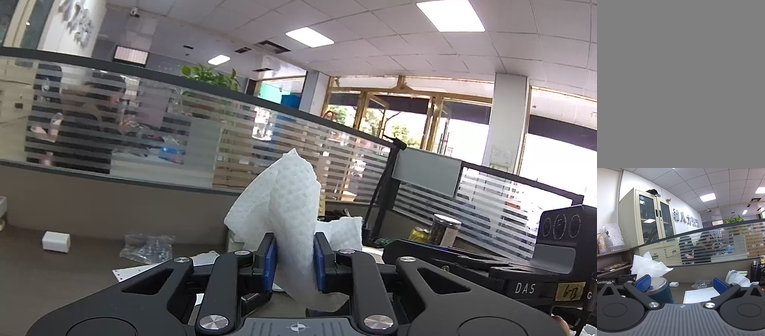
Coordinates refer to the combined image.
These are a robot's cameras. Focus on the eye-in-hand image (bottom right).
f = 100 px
The silver lid at (658, 290) is at a depth of 12 cm.
Straight-line distance, the silver lid at (658, 290) to the small white box at (674, 284): 51 cm.
From where the picture was taken, the small white box at (674, 284) is about 60 cm away.
The crumpled white bag at (738, 278) appears at a camera distance of 36 cm.
Seen from the camera, of the spot at (621, 233) and the spot at (690, 293) the further one is the spot at (621, 233).
Of the spot at (693, 178) and the printed sheet at (700, 294), the camera is closer to the printed sheet at (700, 294).
The spot at (656, 214) has a depth from the camera of 117 cm.
